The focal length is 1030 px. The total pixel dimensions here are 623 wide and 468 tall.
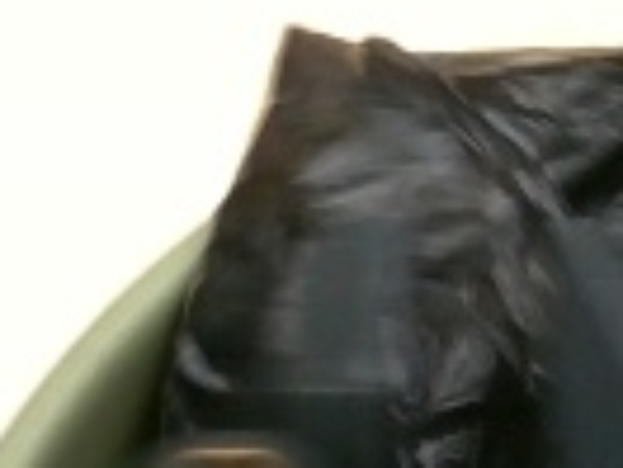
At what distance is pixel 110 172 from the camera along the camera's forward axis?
0.424 meters

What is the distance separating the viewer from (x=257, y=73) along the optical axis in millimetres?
455

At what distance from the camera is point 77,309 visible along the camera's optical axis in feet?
1.259

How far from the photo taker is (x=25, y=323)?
381mm

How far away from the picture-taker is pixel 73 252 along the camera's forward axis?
1.311 feet

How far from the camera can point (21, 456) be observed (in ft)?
0.449

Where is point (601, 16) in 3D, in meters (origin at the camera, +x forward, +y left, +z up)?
(0.471, -0.136, 0.102)

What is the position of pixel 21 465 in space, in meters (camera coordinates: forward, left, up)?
(0.137, 0.038, -0.030)

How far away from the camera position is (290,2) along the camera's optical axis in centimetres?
48.4

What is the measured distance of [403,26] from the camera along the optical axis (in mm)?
471

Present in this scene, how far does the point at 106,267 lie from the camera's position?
39.5cm
